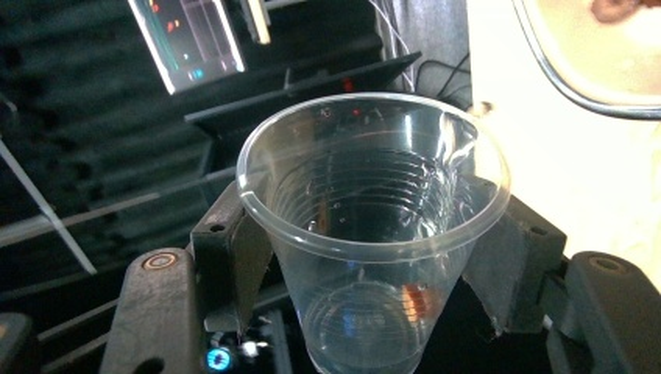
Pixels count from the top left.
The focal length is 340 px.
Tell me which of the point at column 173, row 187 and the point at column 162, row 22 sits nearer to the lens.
The point at column 162, row 22
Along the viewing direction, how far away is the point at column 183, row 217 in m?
2.14 meters
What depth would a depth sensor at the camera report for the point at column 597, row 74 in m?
0.12 meters
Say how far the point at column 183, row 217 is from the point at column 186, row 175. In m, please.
0.28 meters
